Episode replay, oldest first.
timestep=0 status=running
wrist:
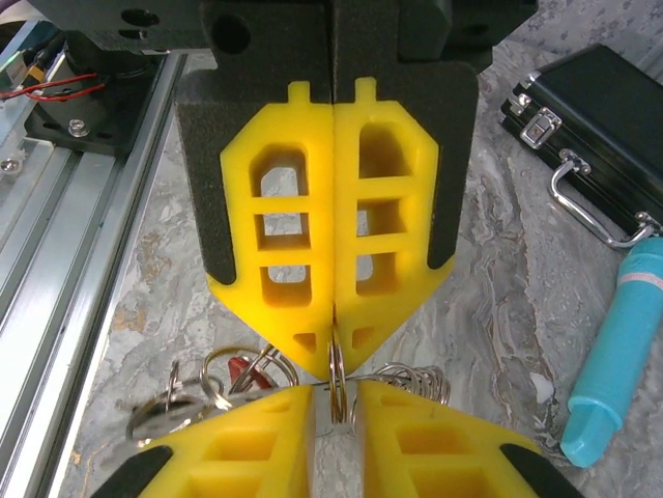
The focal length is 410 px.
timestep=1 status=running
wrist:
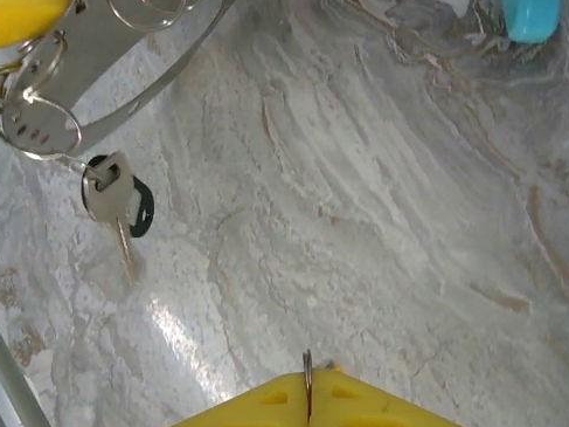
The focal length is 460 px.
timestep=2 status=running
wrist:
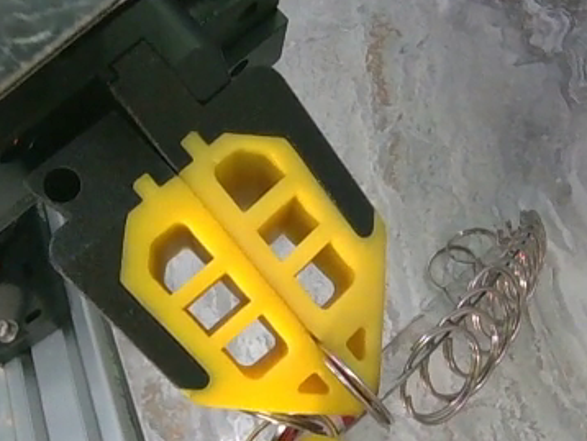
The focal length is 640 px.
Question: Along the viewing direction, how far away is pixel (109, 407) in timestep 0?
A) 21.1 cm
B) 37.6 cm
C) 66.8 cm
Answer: A

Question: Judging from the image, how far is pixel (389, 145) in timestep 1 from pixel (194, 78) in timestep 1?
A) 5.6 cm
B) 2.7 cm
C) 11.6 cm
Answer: C

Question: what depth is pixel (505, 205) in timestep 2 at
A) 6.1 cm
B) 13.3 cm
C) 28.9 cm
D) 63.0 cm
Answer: C

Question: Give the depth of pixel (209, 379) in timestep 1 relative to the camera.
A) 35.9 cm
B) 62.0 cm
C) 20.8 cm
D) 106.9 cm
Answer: C

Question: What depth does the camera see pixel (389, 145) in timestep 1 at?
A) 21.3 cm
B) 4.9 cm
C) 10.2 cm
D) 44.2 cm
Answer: A

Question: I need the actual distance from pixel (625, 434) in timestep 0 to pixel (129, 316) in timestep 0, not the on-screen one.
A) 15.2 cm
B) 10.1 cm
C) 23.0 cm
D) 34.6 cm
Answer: D

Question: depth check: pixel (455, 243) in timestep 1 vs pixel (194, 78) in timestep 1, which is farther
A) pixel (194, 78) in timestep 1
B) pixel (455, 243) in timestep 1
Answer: A

